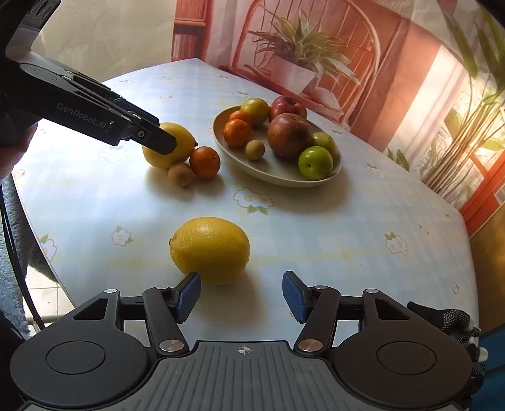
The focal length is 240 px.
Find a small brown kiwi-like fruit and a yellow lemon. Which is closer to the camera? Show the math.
Small brown kiwi-like fruit: at (255, 149), depth ≈ 28.9 cm
Yellow lemon: at (207, 246), depth ≈ 16.5 cm
Comparison: 16.5 < 28.9
Closer to the camera: yellow lemon
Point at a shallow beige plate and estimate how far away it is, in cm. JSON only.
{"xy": [283, 167], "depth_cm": 31.0}
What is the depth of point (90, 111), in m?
0.099
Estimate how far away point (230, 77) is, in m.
0.517
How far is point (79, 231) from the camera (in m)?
0.201
